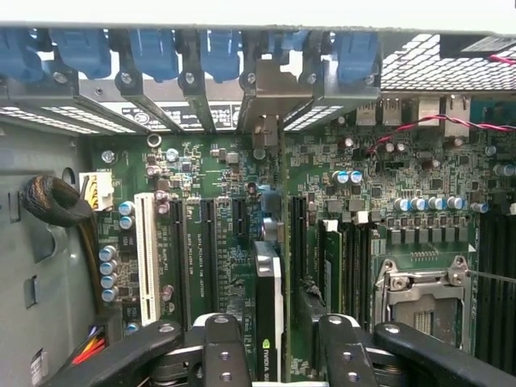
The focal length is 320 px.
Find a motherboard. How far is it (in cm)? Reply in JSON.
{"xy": [341, 221], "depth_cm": 20.7}
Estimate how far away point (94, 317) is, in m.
0.217
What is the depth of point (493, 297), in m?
0.239
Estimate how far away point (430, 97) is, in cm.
19.4
